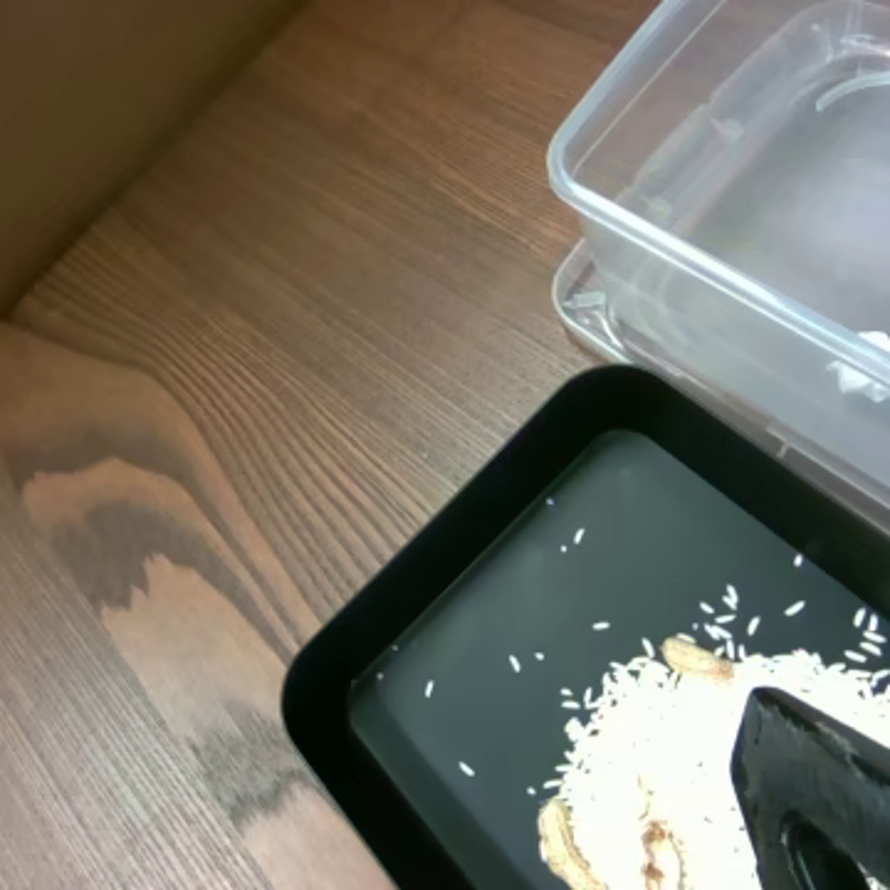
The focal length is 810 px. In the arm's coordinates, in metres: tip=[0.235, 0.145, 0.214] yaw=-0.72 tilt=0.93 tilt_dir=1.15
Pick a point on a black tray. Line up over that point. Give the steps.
Black tray: at (629, 468)
Going straight down, the gripper lands at: (579, 780)
Gap right in the picture ≈ 0.032 m
Gap up in the picture ≈ 0.114 m
Picture right, in the arm's axes = (cos(yaw), sin(yaw)) = (cos(-0.72), sin(-0.72)) = (0.752, -0.659)
Picture up, in the arm's axes = (-sin(yaw), cos(yaw)) = (0.659, 0.752)
Move = gap right * picture right + gap up * picture up = 0.032 * (0.752, -0.659) + 0.114 * (0.659, 0.752) = (0.099, 0.065) m
Goal = tip + move = (0.235, 0.145) + (0.099, 0.065) = (0.334, 0.210) m
Length of the move = sqrt(0.099^2 + 0.065^2) = 0.118 m
Already lined up (within 0.02 m)? 0.118 >= 0.02, so no
